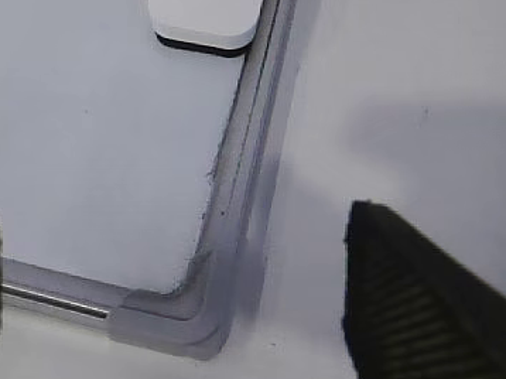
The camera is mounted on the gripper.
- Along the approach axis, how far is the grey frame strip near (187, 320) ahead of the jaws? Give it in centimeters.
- 12.6 cm ahead.
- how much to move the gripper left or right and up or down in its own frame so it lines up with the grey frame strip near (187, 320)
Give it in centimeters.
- Move the gripper 0.9 cm to the right and 12.9 cm down.
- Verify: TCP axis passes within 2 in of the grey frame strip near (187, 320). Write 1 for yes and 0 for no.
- 0
